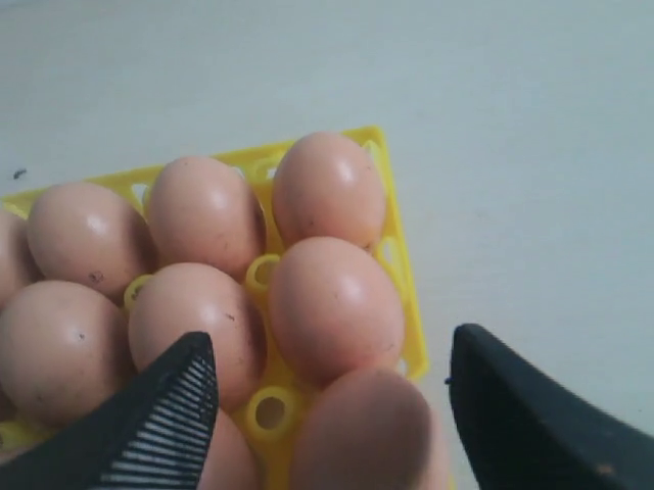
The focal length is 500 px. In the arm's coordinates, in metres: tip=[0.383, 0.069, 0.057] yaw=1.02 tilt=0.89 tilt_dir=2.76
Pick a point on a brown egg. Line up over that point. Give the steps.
Brown egg: pixel (334, 305)
Going straight down, the gripper lands at: (340, 380)
Gap right in the image ~ -0.002 m
Gap up in the image ~ 0.021 m
Image right, in the arm's axes = (cos(yaw), sin(yaw)) = (cos(1.02), sin(1.02)) = (0.523, 0.852)
Image up, in the arm's axes = (-sin(yaw), cos(yaw)) = (-0.852, 0.523)
Move = gap right * image right + gap up * image up = -0.002 * (0.523, 0.852) + 0.021 * (-0.852, 0.523) = (-0.019, 0.009) m
Goal = tip + move = (0.383, 0.069) + (-0.019, 0.009) = (0.364, 0.078) m
Distance to move = sqrt((-0.019)**2 + 0.009**2) = 0.021 m
Lined up before the move (within 0.02 m)? 0.021 >= 0.02, so no
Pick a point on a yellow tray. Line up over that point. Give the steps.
Yellow tray: pixel (258, 163)
Going straight down, the gripper lands at: (340, 380)
Gap right in the image ~ -0.038 m
Gap up in the image ~ 0.094 m
Image right, in the arm's axes = (cos(yaw), sin(yaw)) = (cos(1.02), sin(1.02)) = (0.523, 0.852)
Image up, in the arm's axes = (-sin(yaw), cos(yaw)) = (-0.852, 0.523)
Move = gap right * image right + gap up * image up = -0.038 * (0.523, 0.852) + 0.094 * (-0.852, 0.523) = (-0.100, 0.017) m
Goal = tip + move = (0.383, 0.069) + (-0.100, 0.017) = (0.283, 0.086) m
Distance to move = sqrt((-0.100)**2 + 0.017**2) = 0.101 m
Lined up before the move (within 0.02 m)? 0.101 >= 0.02, so no
